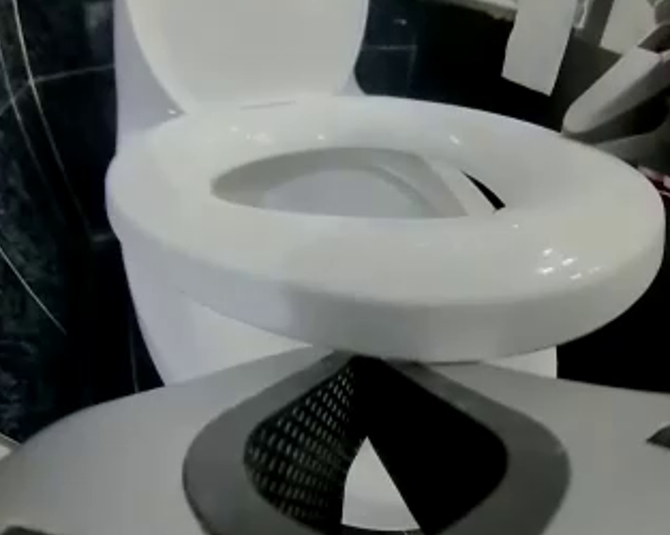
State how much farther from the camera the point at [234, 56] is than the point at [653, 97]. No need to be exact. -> Around 258 mm
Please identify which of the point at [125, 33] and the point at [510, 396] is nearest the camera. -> The point at [510, 396]
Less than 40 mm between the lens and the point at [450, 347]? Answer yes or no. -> No
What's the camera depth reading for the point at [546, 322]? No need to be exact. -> Around 89 mm
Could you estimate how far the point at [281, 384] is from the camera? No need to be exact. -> Around 91 mm
